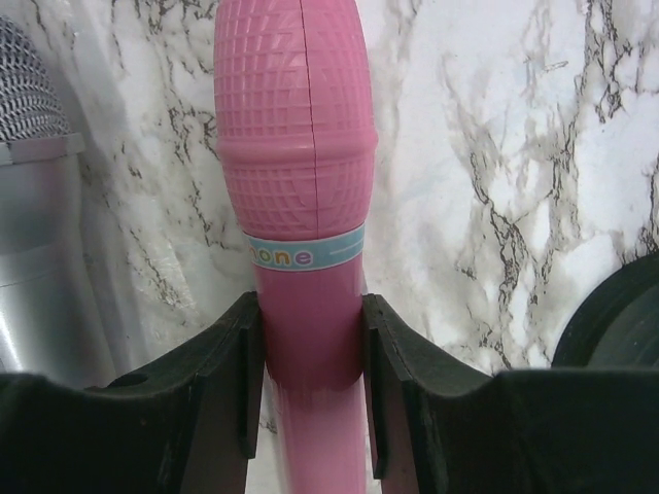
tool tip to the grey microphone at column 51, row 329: 8.1 cm
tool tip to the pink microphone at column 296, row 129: 7.4 cm
